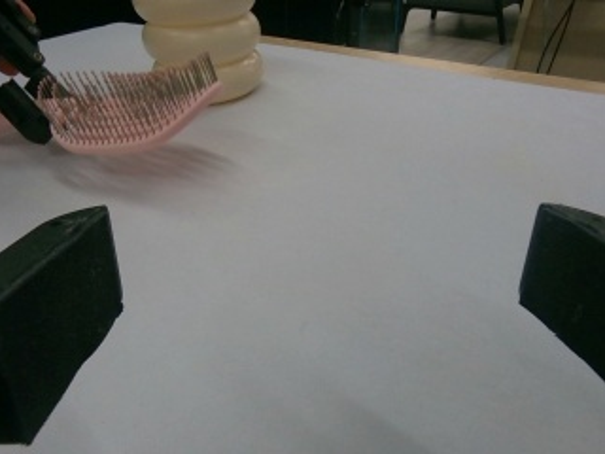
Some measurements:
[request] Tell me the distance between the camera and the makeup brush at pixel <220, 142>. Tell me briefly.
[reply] I can't spot any makeup brush.
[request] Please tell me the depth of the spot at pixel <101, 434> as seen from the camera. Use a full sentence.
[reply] From the lens, the spot at pixel <101, 434> is about 133 millimeters away.
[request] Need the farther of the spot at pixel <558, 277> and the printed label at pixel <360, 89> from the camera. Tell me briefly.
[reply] I can't find the printed label in this picture.
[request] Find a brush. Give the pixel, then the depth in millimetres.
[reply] <125, 114>, 254 millimeters
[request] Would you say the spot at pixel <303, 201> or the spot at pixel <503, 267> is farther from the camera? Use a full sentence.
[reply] Checking the spot at pixel <303, 201> against the spot at pixel <503, 267>, the farther from the camera turns out to be the spot at pixel <303, 201>.
